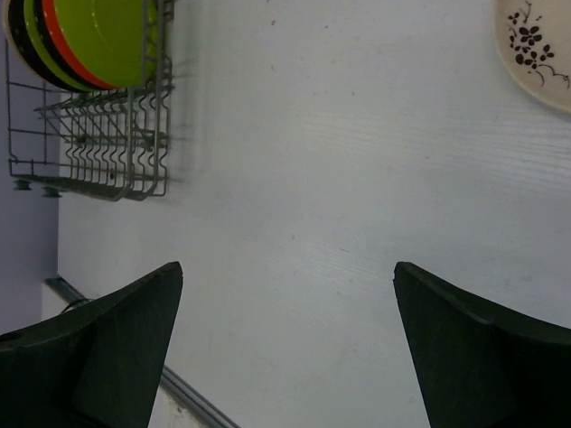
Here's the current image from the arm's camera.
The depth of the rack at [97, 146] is 647 mm.
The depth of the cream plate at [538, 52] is 229 mm.
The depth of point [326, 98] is 346 mm.
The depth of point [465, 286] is 276 mm.
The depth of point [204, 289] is 479 mm.
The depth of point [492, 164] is 260 mm.
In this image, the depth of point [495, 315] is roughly 86 mm.
